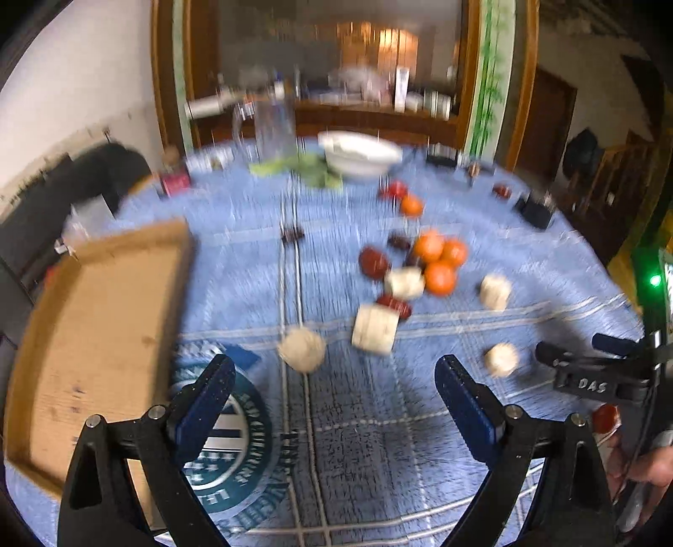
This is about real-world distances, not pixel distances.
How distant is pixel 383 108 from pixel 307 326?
914mm

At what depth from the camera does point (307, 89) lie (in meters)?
0.906

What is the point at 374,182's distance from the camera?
409 millimetres

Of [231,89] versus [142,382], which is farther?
[231,89]

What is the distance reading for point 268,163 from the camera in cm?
44.2

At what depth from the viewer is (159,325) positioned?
0.159 meters

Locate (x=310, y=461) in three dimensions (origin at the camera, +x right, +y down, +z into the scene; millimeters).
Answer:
(-15, 108, 130)

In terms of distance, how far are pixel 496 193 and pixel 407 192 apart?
23.7 centimetres

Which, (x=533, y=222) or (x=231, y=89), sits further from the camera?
(x=231, y=89)

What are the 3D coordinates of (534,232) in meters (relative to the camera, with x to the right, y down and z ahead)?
(0.343, -0.088, 0.342)

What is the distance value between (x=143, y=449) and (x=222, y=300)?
18.7 cm

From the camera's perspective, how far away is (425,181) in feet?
1.431

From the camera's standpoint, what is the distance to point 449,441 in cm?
13.9

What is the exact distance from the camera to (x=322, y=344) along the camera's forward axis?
179 millimetres

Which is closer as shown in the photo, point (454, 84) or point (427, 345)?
point (427, 345)

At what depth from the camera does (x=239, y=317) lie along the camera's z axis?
21.0 centimetres

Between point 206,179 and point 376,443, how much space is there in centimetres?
50.0

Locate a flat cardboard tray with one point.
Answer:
(97, 328)
